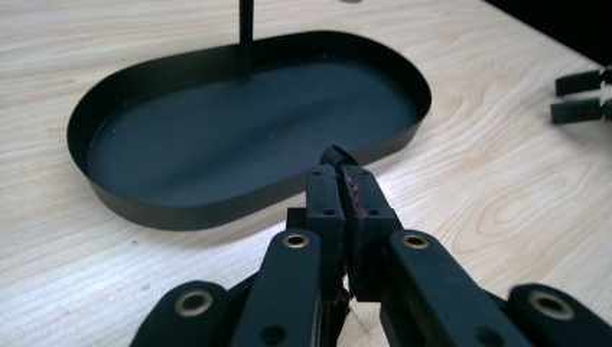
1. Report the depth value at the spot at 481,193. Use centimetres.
Approximately 26.1 cm.
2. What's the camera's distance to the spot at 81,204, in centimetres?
The spot at 81,204 sits about 20.2 cm away.
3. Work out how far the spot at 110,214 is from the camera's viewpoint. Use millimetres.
Its depth is about 201 mm.
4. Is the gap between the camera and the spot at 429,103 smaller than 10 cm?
No
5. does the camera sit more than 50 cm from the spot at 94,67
No
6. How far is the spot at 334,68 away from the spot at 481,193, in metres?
It comes to 0.190 m.
